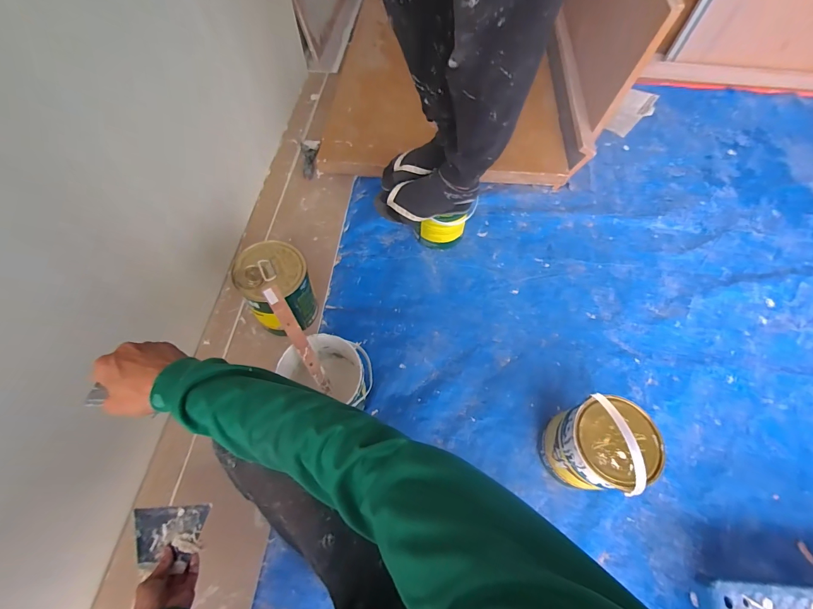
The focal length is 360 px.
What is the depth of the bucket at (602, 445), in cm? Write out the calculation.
Opposite edges: (540, 444), (663, 444)
Actual size ~ 24.3 cm
Apparent size = 663 - 540 = 123 px
Depth = focal length * actual size / apparent size = 360 * 24.3 / 123 = 71.1 cm
